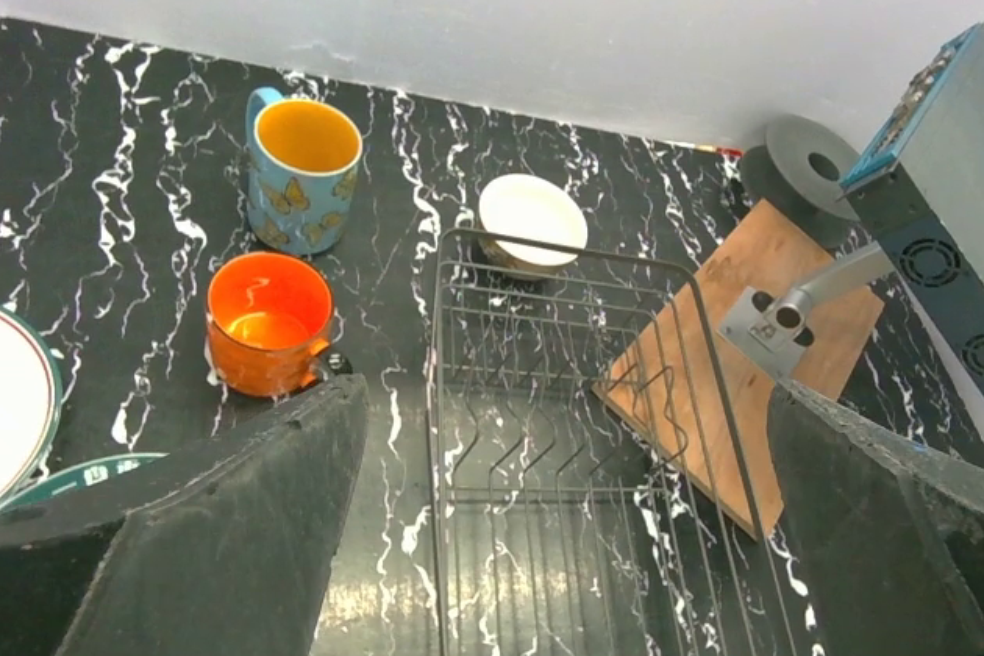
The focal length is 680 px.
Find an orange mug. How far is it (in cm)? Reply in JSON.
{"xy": [267, 297], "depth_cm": 54.1}
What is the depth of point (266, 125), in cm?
55.3
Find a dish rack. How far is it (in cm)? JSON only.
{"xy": [603, 581], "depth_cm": 56.9}
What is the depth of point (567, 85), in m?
0.842
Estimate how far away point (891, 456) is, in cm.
9.5
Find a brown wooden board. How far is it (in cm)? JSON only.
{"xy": [769, 253], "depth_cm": 88.1}
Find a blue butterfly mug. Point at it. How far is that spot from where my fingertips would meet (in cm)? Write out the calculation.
Where the fingertips would meet: at (564, 391), depth ≈ 14.9 cm
Blue butterfly mug: at (303, 139), depth ≈ 58.4 cm
Ahead = object depth - fingertip depth = 58.4 - 14.9 = 43.5 cm
Right of the fingertips ≈ -23.3 cm
Down from the fingertips ≈ -16.7 cm
Total distance = √(ahead² + right² + down²) = √(43.5² + (-23.3)² + (-16.7)²) = 52.1 cm
